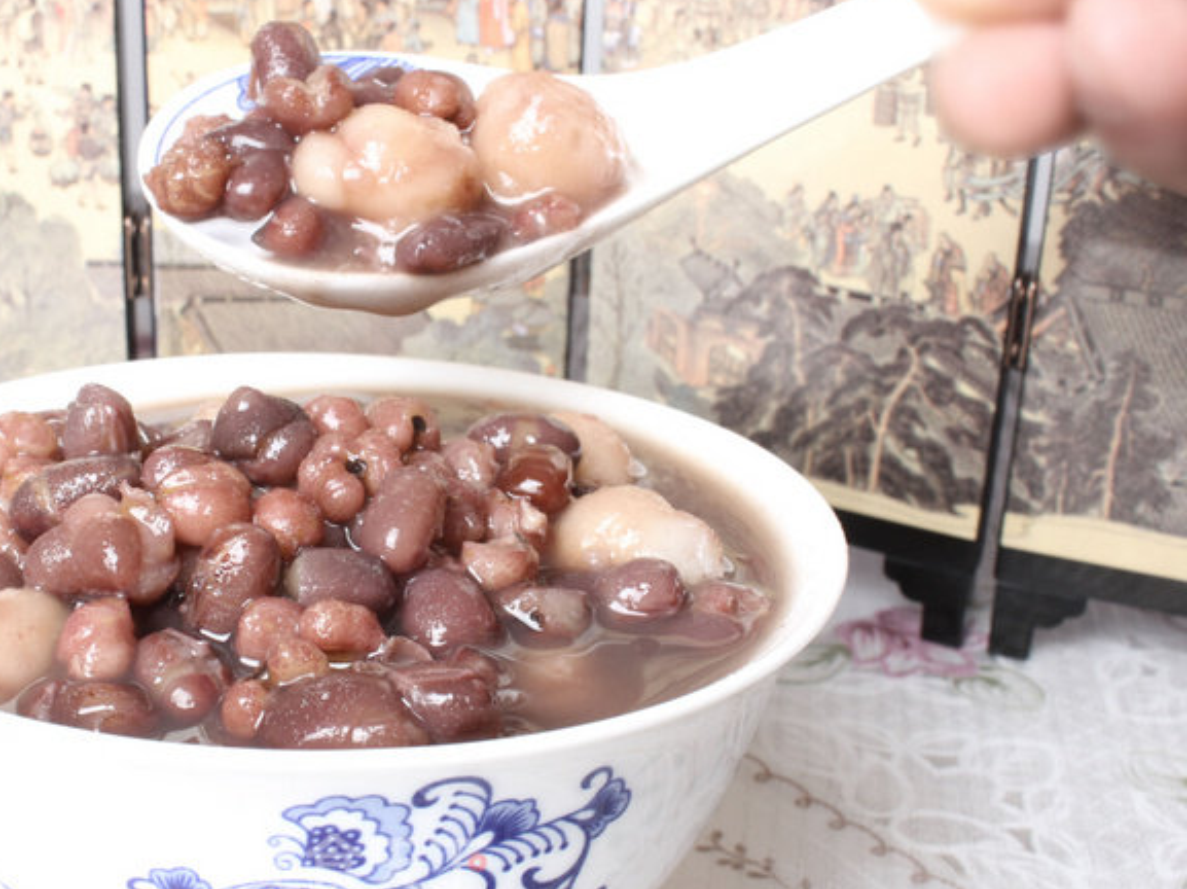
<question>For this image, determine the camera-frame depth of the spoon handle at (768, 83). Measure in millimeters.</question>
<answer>about 261 mm</answer>
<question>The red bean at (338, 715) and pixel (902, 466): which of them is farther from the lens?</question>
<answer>pixel (902, 466)</answer>
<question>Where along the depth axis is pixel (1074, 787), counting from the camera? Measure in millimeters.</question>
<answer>about 294 mm</answer>
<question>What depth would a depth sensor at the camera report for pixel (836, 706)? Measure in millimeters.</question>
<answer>about 313 mm</answer>
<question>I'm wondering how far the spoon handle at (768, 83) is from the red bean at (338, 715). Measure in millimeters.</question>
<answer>about 95 mm</answer>
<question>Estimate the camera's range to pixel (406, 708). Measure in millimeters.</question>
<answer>about 215 mm</answer>
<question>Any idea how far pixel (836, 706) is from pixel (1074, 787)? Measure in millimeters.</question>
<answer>about 34 mm</answer>
